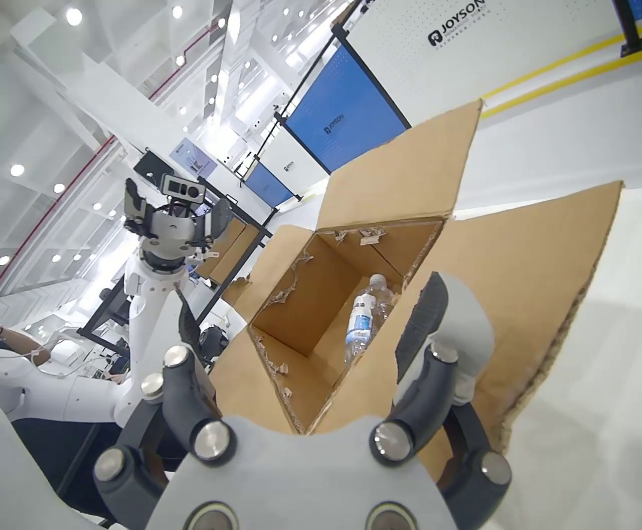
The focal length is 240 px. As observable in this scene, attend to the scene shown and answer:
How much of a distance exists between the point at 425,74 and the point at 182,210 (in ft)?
7.530

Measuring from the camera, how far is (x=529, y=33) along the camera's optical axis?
1.237 m

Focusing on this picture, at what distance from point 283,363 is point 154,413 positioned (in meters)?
0.310

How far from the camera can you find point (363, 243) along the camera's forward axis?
392 mm

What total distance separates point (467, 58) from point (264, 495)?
2416 mm

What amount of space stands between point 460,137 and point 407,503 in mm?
287

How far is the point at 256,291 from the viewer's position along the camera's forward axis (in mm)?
516

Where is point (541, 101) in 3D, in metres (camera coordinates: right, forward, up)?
(1.373, 1.273, 0.991)

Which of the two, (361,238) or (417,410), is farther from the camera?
(361,238)

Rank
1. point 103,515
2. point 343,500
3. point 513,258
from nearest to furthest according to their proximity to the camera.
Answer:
point 343,500 → point 513,258 → point 103,515

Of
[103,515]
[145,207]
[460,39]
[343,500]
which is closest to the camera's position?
[343,500]

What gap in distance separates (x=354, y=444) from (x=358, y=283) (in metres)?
0.486

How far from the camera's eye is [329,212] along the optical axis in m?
0.447

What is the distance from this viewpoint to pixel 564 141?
103.9 cm

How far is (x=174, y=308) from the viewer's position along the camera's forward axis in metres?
0.100

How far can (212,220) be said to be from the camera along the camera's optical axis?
34.6 cm

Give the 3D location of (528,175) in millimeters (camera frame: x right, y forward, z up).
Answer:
(1063, 1099, 449)

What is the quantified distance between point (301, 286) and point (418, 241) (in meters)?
0.255

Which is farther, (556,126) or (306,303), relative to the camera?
(556,126)

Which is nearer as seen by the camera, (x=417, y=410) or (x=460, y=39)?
(x=417, y=410)

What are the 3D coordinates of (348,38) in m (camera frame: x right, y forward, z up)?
(0.304, 1.827, 1.859)

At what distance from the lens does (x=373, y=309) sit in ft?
1.288

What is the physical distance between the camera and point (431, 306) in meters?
0.085
